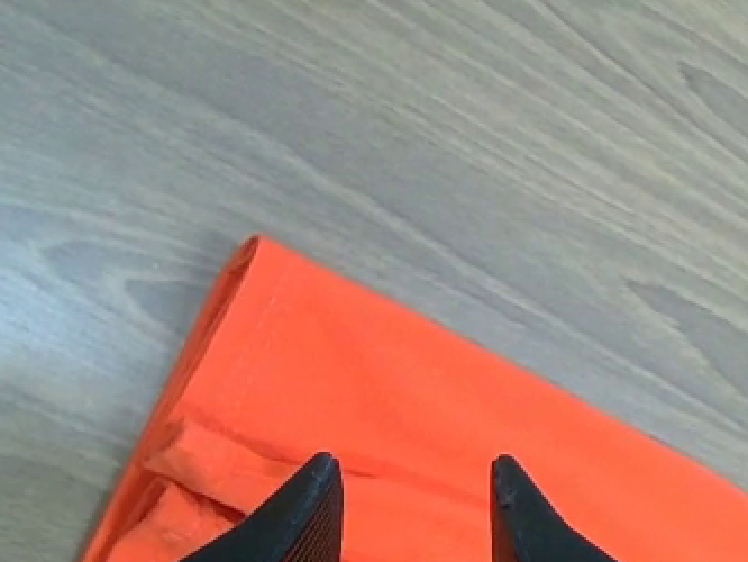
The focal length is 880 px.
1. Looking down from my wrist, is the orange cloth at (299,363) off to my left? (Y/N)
Y
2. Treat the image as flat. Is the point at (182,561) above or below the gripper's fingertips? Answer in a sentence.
In the image, the point at (182,561) is below the gripper's fingertips.
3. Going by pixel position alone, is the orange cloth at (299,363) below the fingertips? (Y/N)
N.
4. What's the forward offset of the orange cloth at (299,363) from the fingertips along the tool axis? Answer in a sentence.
Depth-wise, along the approach, the orange cloth at (299,363) lies in front of the fingers by 10 cm.
